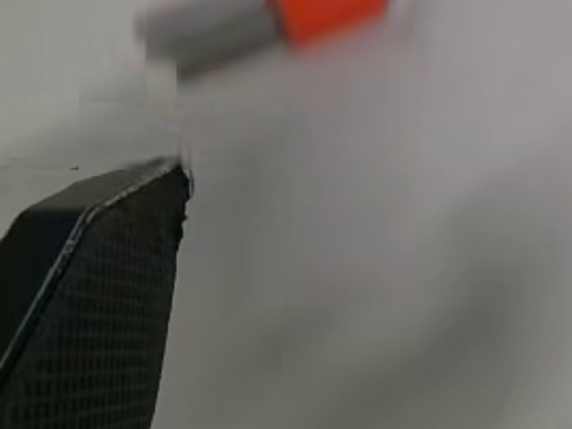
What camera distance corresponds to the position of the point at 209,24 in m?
0.218

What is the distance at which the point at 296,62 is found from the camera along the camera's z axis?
215 mm

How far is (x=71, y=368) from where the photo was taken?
0.239ft

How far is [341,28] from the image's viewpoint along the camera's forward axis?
22.1cm

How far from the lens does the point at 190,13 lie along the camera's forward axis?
0.717ft

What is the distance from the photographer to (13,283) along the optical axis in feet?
0.238

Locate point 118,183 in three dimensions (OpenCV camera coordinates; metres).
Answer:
(-0.017, -0.003, 0.092)

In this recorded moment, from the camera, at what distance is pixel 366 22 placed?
0.736 feet

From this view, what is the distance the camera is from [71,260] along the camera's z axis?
7.4 cm

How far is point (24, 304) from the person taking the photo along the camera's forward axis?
0.229 ft
